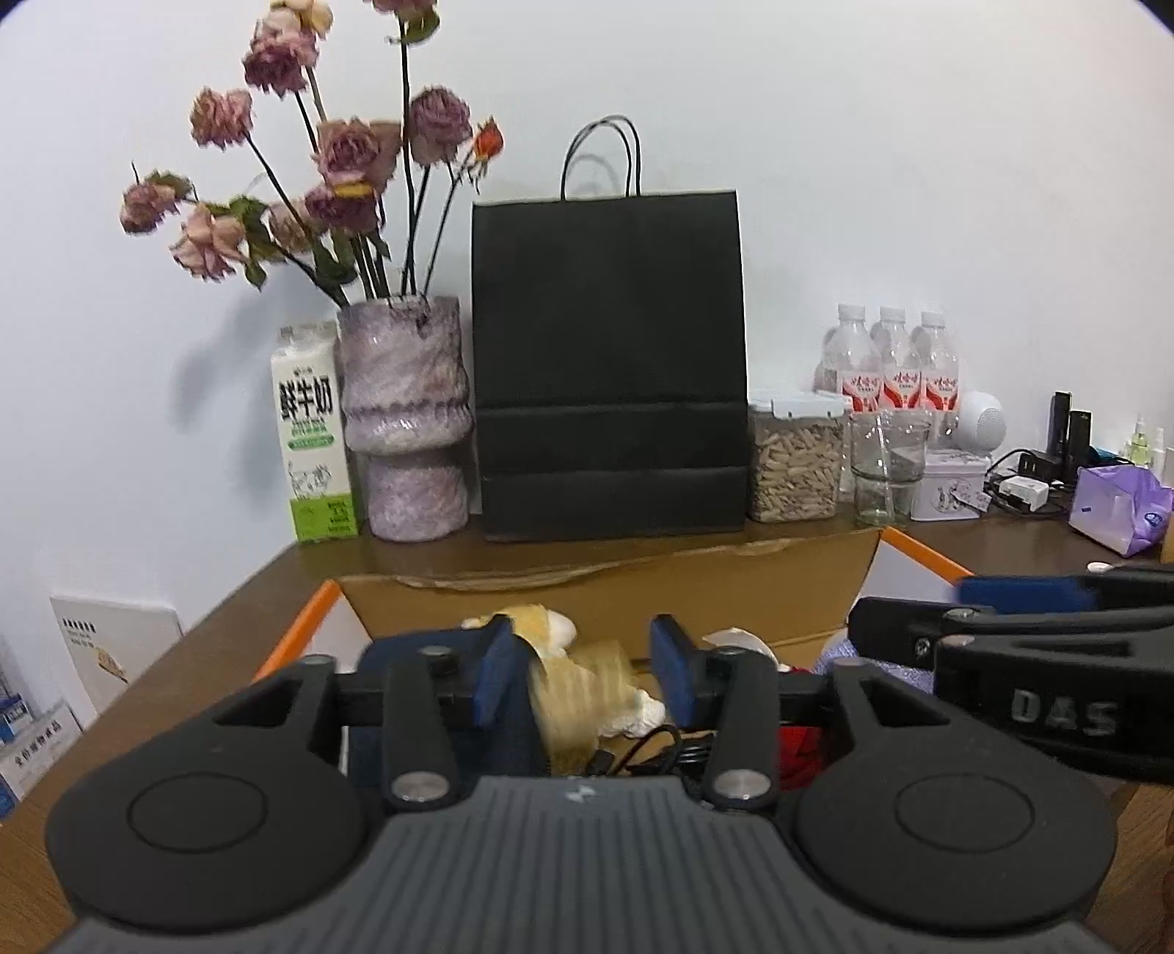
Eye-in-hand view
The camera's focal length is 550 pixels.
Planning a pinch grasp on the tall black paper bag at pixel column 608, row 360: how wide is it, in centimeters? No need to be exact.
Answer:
The width across the tall black paper bag at pixel column 608, row 360 works out to 25 cm.
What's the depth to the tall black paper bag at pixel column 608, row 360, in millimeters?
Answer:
Looking through the camera, the tall black paper bag at pixel column 608, row 360 is about 491 mm away.
